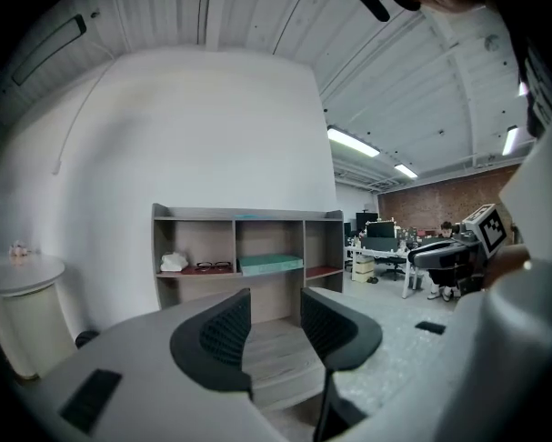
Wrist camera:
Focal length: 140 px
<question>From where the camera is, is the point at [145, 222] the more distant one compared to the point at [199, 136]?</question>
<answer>no</answer>
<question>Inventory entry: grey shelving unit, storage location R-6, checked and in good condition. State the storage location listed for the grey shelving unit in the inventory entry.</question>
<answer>Location R-6</answer>
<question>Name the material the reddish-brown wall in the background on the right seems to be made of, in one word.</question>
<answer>Brick</answer>
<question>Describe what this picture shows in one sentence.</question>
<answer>A wide-angle view from a gripper shows its black fingers in front of a grey shelving unit against a white wall, with an office area and a brick wall off to the right.</answer>
